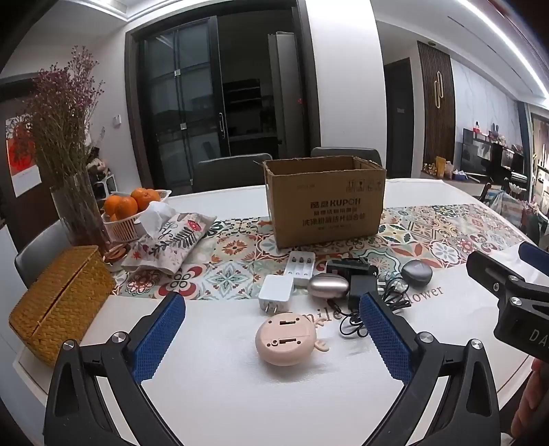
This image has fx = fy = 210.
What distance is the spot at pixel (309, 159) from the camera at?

Maybe 47.2 cm.

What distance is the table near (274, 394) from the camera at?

Maybe 18.1 cm.

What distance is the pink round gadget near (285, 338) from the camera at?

Maybe 21.0 cm.

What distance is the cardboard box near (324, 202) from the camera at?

Maybe 37.4 cm.

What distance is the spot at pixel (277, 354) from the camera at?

Maybe 19.6 cm.

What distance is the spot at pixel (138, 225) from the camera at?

Maybe 43.9 cm.

